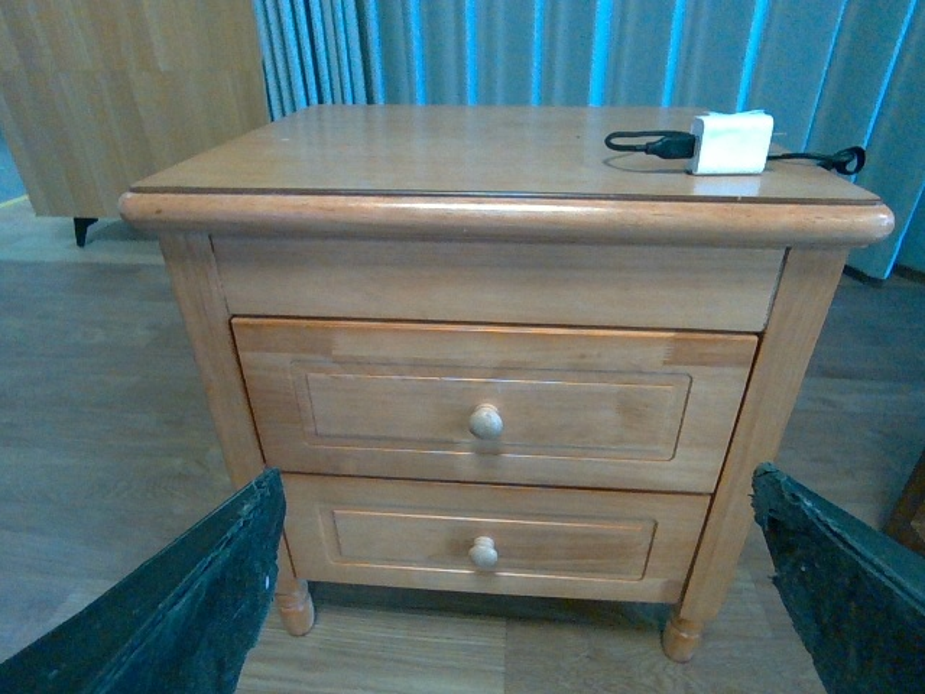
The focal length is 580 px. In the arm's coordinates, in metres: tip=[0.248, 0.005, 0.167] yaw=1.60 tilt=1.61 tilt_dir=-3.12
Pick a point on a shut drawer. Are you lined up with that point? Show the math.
Shut drawer: at (492, 407)
Where the gripper would land if it went straight down: below the picture
Error right in the picture ≈ 0.009 m
Error up in the picture ≈ 0.286 m
Picture right, in the arm's axes = (cos(yaw), sin(yaw)) = (cos(1.60), sin(1.60)) = (-0.029, 1.000)
Picture up, in the arm's axes = (-sin(yaw), cos(yaw)) = (-1.000, -0.029)
Move = error right * picture right + error up * picture up = 0.009 * (-0.029, 1.000) + 0.286 * (-1.000, -0.029) = (-0.286, 0.001) m
Goal = tip + move = (0.248, 0.005) + (-0.286, 0.001) = (-0.038, 0.006) m
Length of the move = sqrt((-0.286)^2 + 0.001^2) = 0.286 m
Lined up (within 0.02 m)? 0.286 >= 0.02, so no
